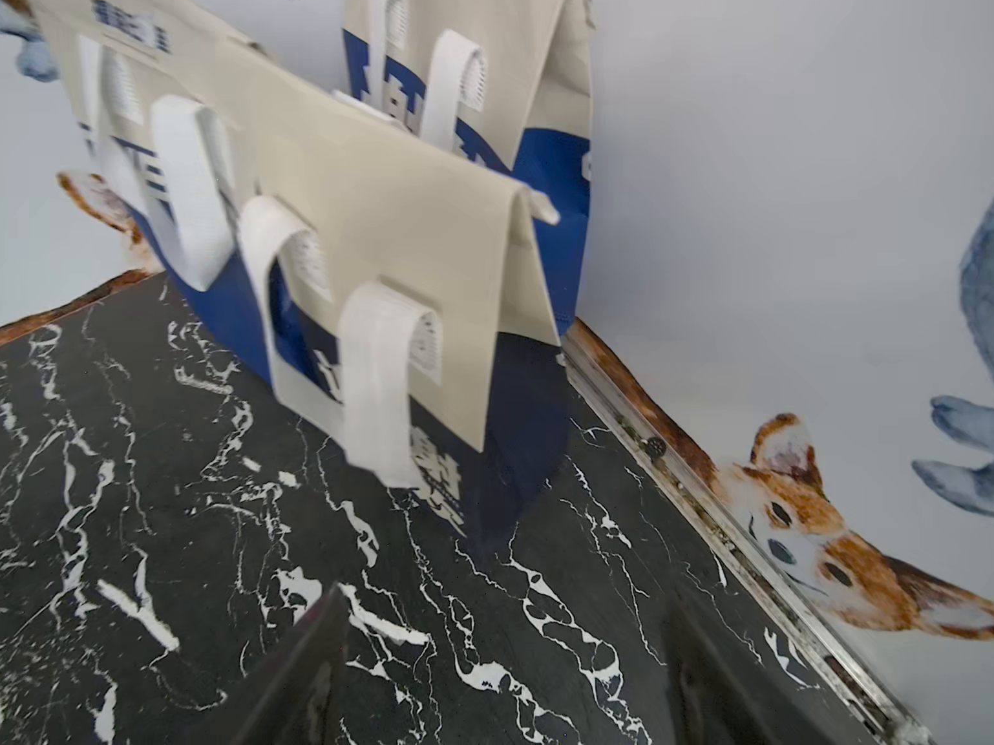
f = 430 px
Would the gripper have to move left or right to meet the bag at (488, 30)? left
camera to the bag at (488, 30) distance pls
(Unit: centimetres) 22.1
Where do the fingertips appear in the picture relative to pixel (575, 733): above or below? above
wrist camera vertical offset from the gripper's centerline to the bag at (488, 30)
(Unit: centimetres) up 13.1
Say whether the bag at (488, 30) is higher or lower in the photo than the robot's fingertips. higher
